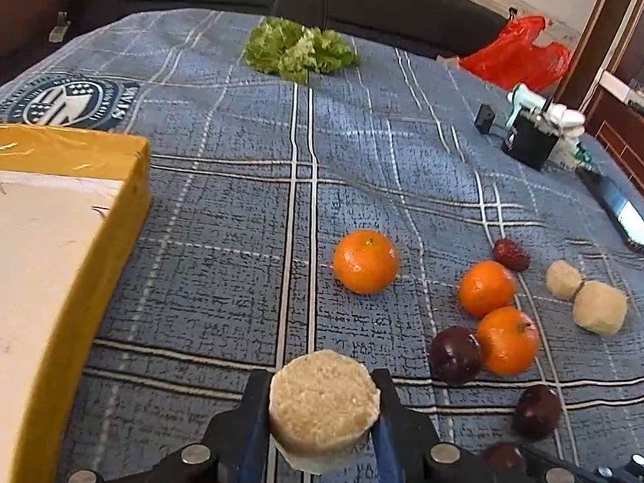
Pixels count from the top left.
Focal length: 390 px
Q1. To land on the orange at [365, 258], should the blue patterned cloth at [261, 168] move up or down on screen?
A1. Down

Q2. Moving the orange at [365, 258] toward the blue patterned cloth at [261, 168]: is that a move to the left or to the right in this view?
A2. Left

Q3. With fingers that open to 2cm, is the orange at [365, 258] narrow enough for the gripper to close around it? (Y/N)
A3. N

